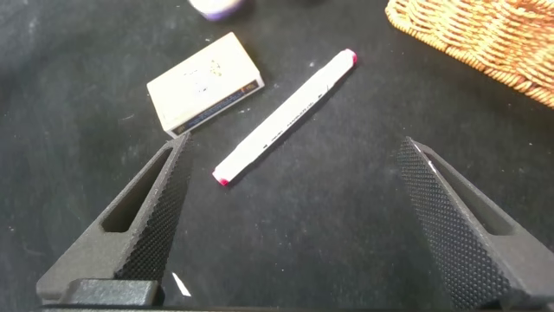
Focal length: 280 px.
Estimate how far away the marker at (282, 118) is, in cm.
22.3
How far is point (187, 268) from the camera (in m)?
0.21
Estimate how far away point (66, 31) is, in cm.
36.1
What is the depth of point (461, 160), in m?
0.19
